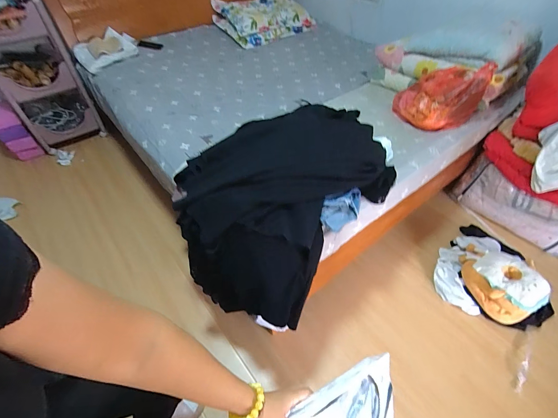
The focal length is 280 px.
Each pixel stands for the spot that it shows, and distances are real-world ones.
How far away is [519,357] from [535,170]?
0.760 meters

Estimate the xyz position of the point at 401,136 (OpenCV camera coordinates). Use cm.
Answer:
(53.5, -31.5, 124.0)

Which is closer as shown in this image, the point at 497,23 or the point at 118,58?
the point at 497,23

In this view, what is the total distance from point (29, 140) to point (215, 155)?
178.0cm

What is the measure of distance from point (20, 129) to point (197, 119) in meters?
1.457

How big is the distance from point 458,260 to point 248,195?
3.427ft

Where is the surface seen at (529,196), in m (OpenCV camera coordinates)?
(1.129, -0.052, 1.264)

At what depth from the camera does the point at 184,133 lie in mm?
1356

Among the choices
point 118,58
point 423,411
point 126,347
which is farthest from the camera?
point 118,58

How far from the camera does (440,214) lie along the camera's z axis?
58.96 inches

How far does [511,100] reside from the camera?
1.350 metres

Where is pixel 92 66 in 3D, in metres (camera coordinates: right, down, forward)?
(-1.264, -0.964, 1.930)

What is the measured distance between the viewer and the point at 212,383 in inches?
15.54

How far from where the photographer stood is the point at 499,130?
1.323m

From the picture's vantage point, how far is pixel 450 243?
1.403 m

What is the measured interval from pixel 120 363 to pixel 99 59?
2.274 m

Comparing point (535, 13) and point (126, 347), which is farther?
point (535, 13)

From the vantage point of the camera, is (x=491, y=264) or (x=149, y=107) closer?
(x=491, y=264)

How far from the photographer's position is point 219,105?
1500 millimetres

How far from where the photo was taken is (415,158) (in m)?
1.091

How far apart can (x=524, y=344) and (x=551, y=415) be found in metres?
0.232

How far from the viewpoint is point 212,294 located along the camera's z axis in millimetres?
1039

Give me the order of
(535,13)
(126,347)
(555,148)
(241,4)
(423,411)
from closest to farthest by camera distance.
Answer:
1. (126,347)
2. (423,411)
3. (555,148)
4. (535,13)
5. (241,4)
